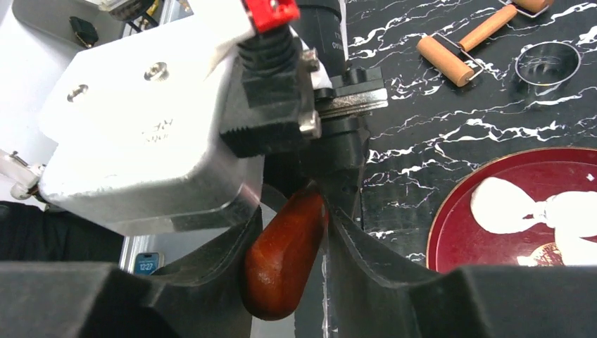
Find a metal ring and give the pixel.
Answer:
(548, 63)

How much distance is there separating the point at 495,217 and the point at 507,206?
2.1 centimetres

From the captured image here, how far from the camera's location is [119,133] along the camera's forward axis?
57mm

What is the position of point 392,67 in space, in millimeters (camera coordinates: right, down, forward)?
(172, -191, 558)

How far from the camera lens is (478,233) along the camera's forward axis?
0.407m

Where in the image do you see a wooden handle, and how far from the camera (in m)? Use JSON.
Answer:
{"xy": [443, 60], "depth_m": 0.487}

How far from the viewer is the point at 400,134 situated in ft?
1.671

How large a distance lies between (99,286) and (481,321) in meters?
0.041

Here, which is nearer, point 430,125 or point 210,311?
point 210,311

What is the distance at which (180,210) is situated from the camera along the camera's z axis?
6.8cm

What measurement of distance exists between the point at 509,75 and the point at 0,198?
3.841 feet

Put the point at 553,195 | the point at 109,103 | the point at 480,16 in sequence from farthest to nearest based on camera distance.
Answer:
the point at 480,16, the point at 553,195, the point at 109,103

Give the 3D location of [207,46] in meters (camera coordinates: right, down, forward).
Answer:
(-0.018, -0.025, 0.061)

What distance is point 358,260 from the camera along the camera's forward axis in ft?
0.265

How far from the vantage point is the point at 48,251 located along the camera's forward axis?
0.808 meters

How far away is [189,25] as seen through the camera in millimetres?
66

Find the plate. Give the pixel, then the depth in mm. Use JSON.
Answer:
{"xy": [478, 246], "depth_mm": 402}

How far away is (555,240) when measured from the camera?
36.7 cm

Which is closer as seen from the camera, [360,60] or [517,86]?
[517,86]

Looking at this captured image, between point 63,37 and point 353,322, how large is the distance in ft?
8.835
